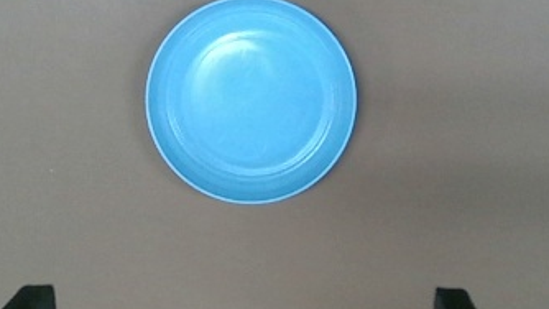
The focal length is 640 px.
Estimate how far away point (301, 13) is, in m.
0.60
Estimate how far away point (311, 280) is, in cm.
65.2
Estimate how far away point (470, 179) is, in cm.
64.4
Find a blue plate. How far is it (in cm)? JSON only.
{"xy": [252, 84], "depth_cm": 62.5}
